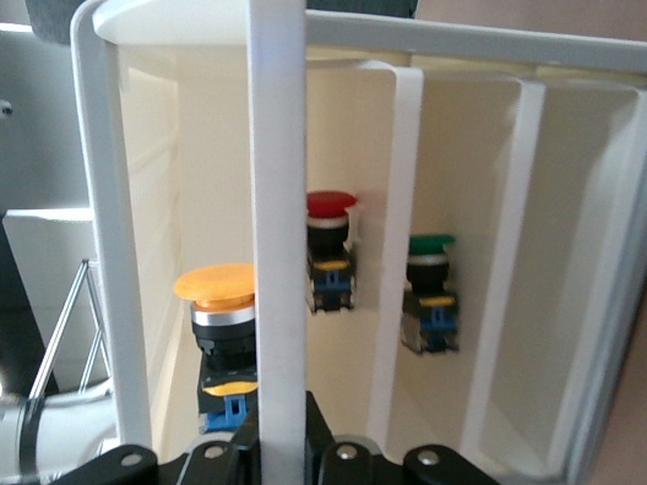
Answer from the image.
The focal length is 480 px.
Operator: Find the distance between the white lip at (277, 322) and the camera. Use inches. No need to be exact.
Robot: Roughly 5 in.
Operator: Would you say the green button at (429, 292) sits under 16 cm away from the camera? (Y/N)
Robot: N
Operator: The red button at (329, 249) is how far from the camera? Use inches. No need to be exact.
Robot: It's roughly 12 in from the lens.
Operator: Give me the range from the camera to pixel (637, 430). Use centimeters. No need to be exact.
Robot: Roughly 28 cm from the viewpoint.
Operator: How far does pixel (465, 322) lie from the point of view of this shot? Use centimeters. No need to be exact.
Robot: Maybe 30 cm.
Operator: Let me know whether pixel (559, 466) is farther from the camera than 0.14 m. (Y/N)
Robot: Y
